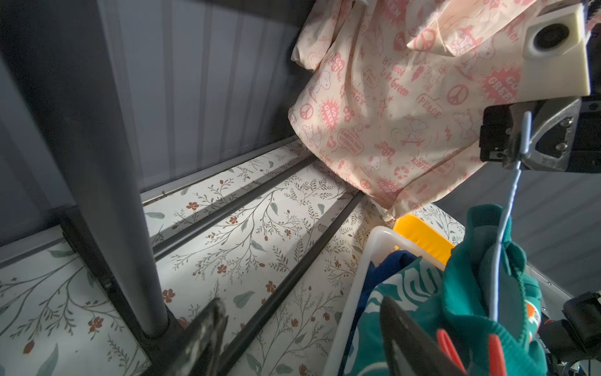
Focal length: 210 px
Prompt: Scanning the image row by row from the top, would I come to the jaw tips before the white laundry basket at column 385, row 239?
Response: No.

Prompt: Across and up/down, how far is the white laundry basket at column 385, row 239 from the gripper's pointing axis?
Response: 148 mm right, then 153 mm down.

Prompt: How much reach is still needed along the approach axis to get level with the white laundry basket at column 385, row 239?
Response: 227 mm.

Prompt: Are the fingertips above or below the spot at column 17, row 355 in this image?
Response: Above.

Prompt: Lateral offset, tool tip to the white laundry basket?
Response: 148 mm right.

